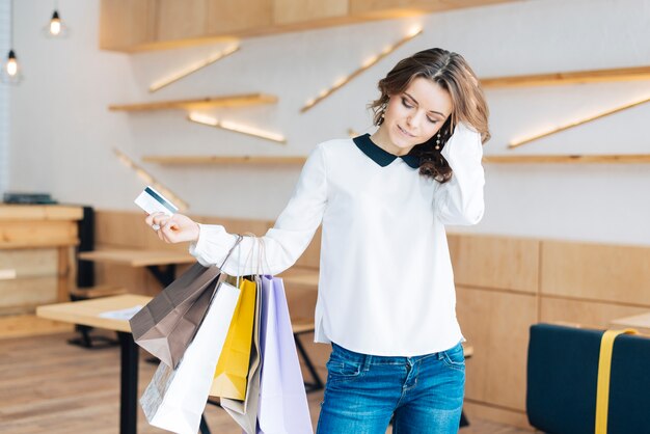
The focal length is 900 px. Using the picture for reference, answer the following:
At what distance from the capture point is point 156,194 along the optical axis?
1.68 meters

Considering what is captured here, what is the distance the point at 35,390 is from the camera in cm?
480

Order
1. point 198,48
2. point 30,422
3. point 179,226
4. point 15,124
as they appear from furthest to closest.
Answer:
point 15,124 → point 198,48 → point 30,422 → point 179,226

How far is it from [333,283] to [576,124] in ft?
9.09

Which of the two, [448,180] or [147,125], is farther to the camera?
[147,125]

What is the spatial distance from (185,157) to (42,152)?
1.91 meters

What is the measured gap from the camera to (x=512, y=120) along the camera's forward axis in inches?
174

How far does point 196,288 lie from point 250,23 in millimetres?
3858

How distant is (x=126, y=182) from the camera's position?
21.6 ft

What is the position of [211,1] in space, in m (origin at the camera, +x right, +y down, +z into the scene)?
(-0.71, -1.35, 5.63)

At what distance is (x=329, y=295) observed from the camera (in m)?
1.71

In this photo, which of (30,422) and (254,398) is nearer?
(254,398)

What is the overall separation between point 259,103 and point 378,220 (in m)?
4.02

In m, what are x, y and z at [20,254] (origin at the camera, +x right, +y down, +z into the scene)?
(-2.20, 0.27, 6.47)

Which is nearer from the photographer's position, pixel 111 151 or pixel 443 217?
pixel 443 217

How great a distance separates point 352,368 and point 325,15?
3538 mm

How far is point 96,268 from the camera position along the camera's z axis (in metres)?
6.86

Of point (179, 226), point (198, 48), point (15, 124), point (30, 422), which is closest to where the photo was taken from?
point (179, 226)

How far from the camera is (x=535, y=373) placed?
2.13m

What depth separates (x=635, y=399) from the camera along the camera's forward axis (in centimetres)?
186

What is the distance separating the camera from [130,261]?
5.49 m

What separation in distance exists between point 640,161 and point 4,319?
447 cm

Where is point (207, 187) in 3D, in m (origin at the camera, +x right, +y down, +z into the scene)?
(-0.79, -0.20, 6.00)
